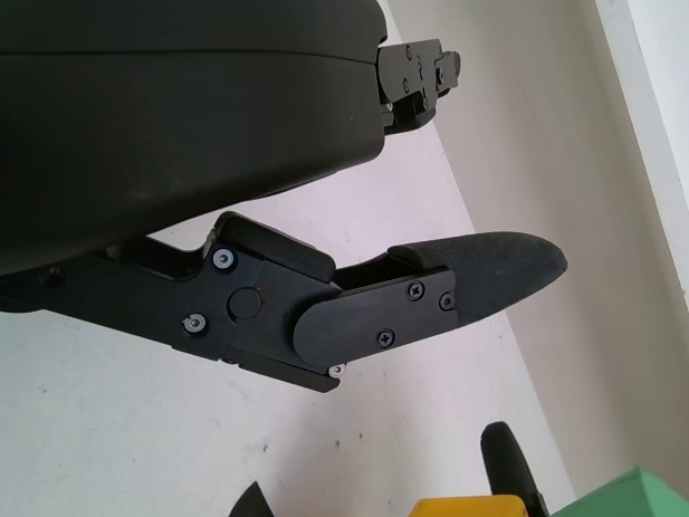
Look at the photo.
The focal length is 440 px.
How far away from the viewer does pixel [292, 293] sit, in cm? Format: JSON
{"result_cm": 8}
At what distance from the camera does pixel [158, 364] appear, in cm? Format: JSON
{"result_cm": 16}
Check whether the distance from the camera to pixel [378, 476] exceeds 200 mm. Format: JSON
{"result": true}
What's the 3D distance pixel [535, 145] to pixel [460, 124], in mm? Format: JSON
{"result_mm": 104}
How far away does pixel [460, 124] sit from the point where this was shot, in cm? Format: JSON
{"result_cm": 60}
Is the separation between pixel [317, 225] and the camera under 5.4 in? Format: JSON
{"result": false}
